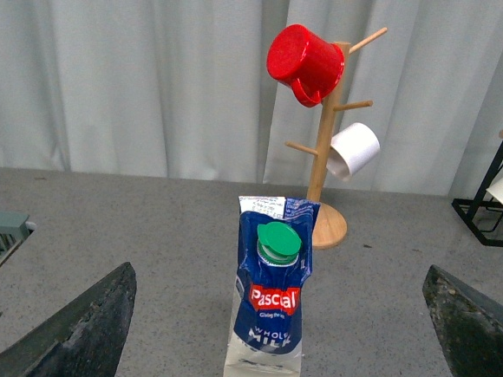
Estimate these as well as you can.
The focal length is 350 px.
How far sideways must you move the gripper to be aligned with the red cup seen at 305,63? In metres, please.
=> Maybe 0.059 m to the right.
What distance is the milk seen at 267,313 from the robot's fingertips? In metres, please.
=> That's about 0.159 m.
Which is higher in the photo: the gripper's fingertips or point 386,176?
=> Point 386,176 is higher in the photo.
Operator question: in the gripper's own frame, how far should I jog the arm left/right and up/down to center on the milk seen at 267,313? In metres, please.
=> It's 0.006 m to the right and 0.122 m down in the gripper's frame.
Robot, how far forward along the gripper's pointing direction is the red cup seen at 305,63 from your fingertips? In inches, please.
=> 13.5 in in the pointing direction.
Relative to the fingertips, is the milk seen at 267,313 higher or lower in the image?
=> In the image, the milk seen at 267,313 appears lower than the fingertips.
